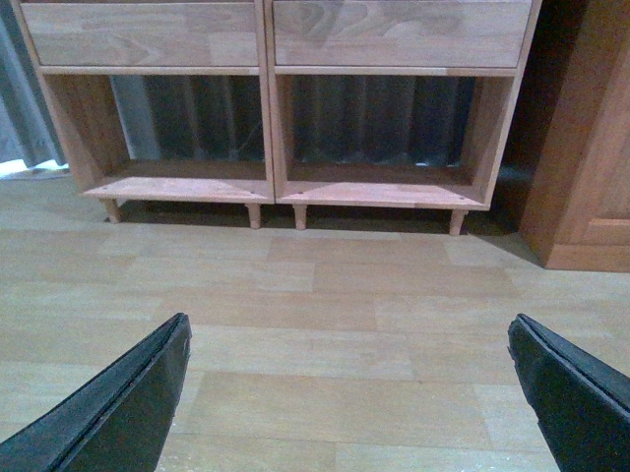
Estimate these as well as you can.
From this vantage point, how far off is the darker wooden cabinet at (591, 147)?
0.835 m.
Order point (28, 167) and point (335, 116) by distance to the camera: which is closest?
Point (335, 116).
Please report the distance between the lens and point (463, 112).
1.186 m.
